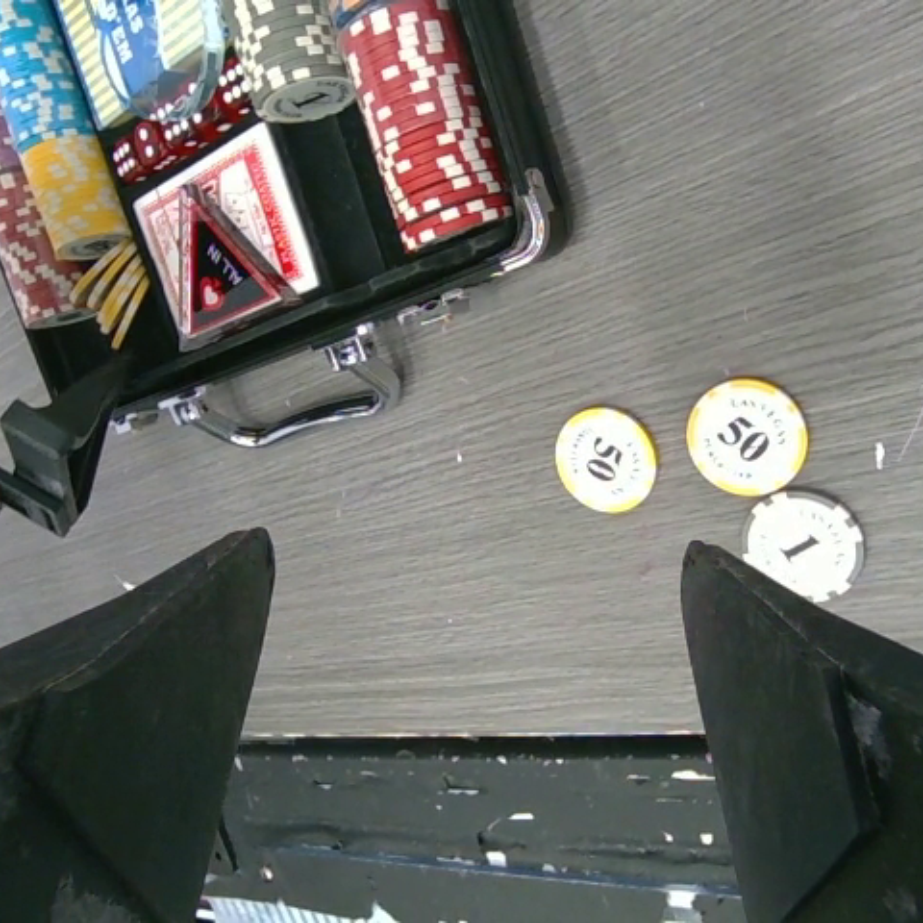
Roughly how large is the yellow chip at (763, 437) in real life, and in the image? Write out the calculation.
Physical size: about 3.9 cm
Edges: (687, 437), (806, 437)
Size in pixels = 806 - 687 = 119 px
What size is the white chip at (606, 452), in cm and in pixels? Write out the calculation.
Physical size: about 3.9 cm
Edges: (606, 408), (606, 512)
Size in pixels = 512 - 408 = 104 px
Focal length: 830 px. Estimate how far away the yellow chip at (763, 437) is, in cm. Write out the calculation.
Depth = focal length * physical size / size in pixels = 830 * 3.9 / 119 = 27.2 cm
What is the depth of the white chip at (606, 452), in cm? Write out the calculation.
Depth = focal length * physical size / size in pixels = 830 * 3.9 / 104 = 31.1 cm
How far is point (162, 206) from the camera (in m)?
0.36
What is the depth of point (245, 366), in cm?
34.7
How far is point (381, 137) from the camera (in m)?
0.26
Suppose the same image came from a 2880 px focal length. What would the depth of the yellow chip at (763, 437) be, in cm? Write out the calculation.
Depth = focal length * physical size / size in pixels = 2880 * 3.9 / 119 = 94.4 cm
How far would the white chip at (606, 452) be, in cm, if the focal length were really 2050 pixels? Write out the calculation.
Depth = focal length * physical size / size in pixels = 2050 * 3.9 / 104 = 76.9 cm
